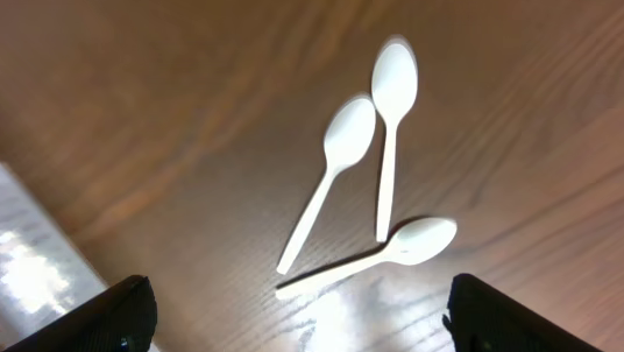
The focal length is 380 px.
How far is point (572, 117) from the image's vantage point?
321mm

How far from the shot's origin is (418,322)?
35.4 cm

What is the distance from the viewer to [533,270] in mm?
348

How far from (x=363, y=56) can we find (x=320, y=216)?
138 mm

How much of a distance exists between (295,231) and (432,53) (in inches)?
7.35

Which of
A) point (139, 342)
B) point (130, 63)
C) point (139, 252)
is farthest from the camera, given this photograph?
point (139, 252)

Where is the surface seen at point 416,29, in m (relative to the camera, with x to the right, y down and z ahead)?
(0.083, -0.117, 0.303)

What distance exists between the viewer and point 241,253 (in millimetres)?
335

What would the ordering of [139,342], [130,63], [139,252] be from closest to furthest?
[139,342]
[130,63]
[139,252]

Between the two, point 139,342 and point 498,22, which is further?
point 498,22

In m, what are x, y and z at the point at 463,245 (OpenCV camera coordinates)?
(0.134, 0.061, 0.340)

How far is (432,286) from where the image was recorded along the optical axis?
34.7 cm

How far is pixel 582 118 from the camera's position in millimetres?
321

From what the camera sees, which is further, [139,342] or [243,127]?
[243,127]

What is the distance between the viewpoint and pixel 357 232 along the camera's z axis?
1.099ft

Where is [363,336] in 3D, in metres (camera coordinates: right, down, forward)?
(0.048, 0.148, 0.355)

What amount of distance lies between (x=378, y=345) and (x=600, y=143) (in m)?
0.260

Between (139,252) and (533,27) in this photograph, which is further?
(139,252)

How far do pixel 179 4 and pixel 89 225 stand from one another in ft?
0.677

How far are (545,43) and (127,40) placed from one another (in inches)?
13.32

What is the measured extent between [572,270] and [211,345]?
0.336 meters

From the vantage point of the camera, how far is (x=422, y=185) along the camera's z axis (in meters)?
0.328

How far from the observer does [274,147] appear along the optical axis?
1.043ft
